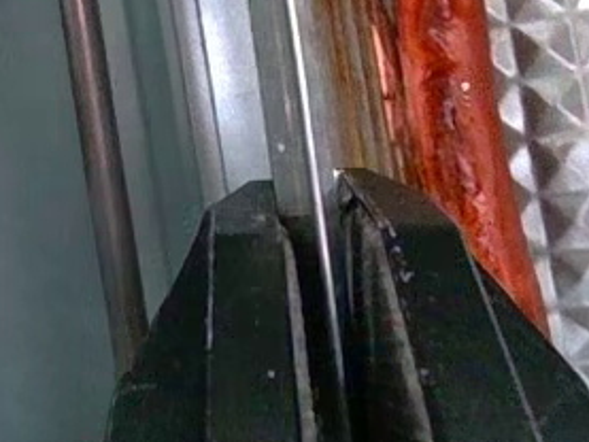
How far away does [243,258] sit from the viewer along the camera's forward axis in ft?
0.24

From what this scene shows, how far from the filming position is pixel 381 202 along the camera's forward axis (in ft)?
0.27

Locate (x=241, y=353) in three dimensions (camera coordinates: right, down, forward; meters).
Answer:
(-0.004, 0.010, 0.067)

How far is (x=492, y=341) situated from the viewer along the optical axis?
6.9 centimetres

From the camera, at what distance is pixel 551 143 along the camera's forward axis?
21.2 cm

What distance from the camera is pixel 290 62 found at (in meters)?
0.09

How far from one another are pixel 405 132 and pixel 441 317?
0.08 m

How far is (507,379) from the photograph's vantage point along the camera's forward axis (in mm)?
67

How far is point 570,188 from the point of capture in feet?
0.69

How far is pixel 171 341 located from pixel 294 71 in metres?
0.03

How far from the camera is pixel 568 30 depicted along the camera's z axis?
0.21 metres

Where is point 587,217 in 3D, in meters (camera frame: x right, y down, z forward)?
(0.070, -0.001, 0.211)

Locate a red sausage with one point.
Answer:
[464, 103]
